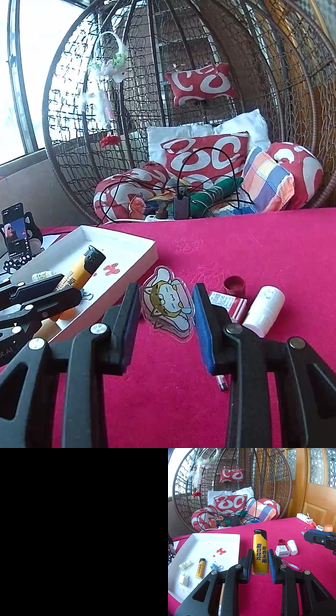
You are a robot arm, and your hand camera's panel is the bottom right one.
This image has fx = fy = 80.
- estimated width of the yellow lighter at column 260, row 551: 0.023 m
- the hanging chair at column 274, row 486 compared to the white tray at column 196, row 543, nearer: the white tray
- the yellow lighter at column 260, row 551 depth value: 0.120 m
